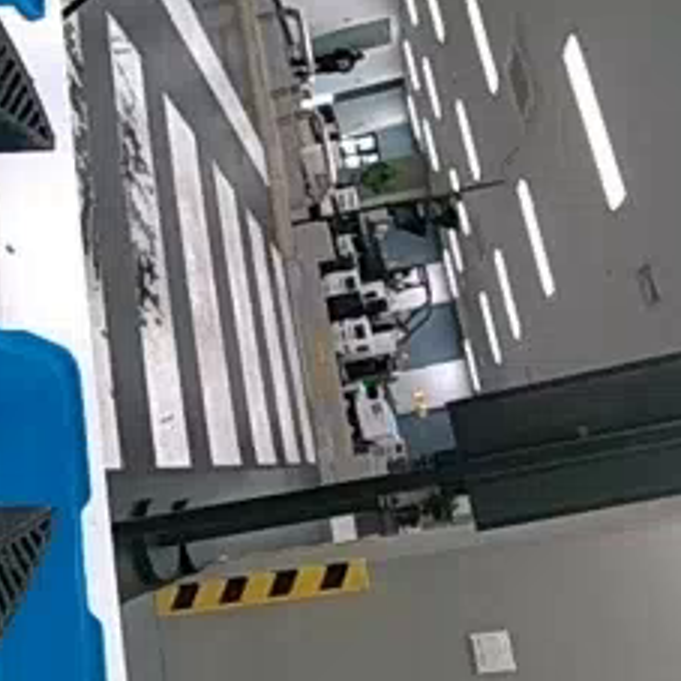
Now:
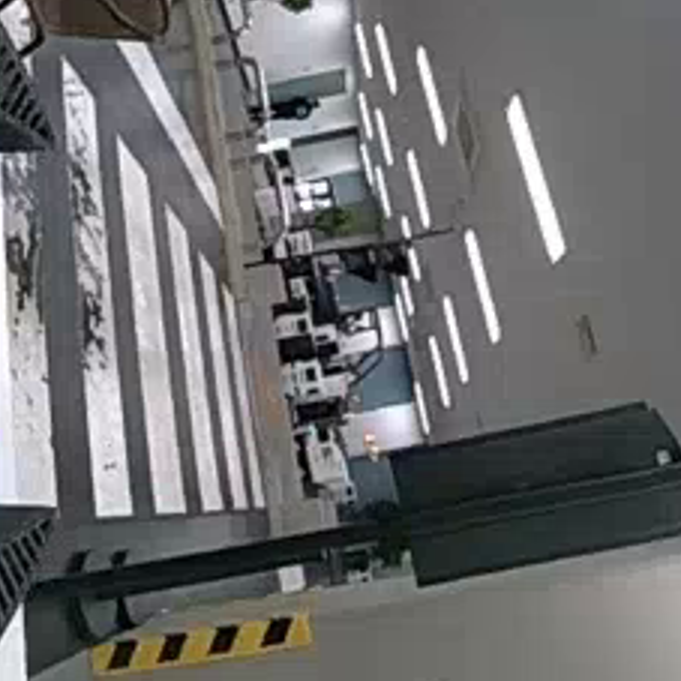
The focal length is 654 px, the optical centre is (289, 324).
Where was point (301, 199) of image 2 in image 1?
[347, 155]
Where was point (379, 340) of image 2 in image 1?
[428, 297]
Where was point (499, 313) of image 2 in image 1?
[553, 265]
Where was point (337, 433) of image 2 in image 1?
[386, 390]
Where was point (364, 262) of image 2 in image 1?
[413, 216]
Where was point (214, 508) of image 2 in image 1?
[268, 461]
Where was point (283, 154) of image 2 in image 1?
[327, 109]
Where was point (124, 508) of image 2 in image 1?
[182, 459]
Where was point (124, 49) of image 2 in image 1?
[168, 4]
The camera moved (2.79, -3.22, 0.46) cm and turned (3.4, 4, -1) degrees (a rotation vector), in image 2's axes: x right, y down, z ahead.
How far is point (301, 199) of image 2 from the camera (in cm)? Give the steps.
Match in image 1: (347, 155)
Lens distortion: small
Corrected for the turn = (347, 155) rotated by (-3.4, -4, 1) degrees = (303, 197)
Shift in x = 303 − 301 = 2 px, too small to triangulate
Depth by eye ≈ 840.4 cm
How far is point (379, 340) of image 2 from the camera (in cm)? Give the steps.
Match in image 1: (428, 297)
Lens distortion: small
Corrected for the turn = (428, 297) rotated by (-3.4, -4, 1) degrees = (381, 338)
Shift in x = 381 − 379 = 2 px, too small to triangulate
Depth by eye ≈ 945.5 cm
